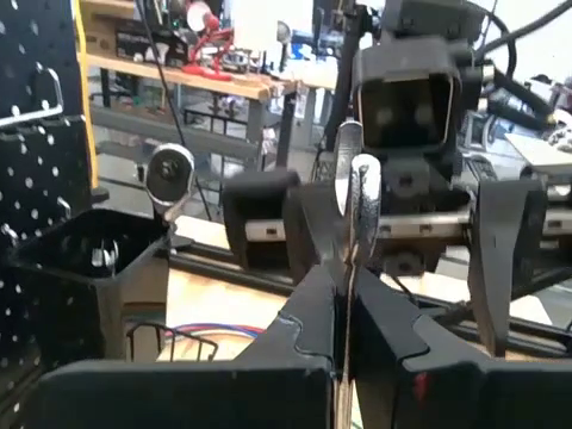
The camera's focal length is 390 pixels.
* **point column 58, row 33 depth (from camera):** 282 millimetres.
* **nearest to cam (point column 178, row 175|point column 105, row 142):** Point column 178, row 175.
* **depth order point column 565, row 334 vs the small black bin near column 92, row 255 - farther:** Point column 565, row 334.
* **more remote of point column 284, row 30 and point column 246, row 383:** Point column 284, row 30.
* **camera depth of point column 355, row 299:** 84 millimetres.
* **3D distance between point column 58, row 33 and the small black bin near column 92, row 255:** 175 millimetres.
